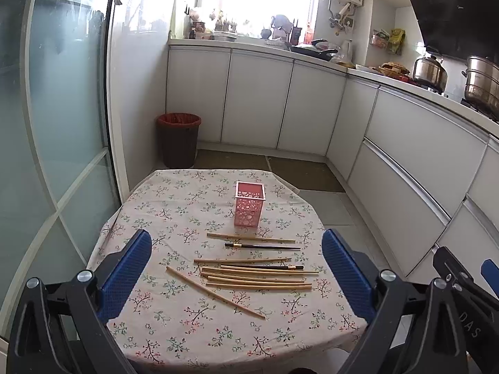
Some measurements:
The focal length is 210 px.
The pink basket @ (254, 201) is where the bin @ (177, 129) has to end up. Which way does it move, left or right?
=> Right.
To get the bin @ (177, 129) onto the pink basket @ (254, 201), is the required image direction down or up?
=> Down.
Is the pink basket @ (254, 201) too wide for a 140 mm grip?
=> Nope.
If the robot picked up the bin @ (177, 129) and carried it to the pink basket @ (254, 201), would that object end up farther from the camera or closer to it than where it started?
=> Closer.
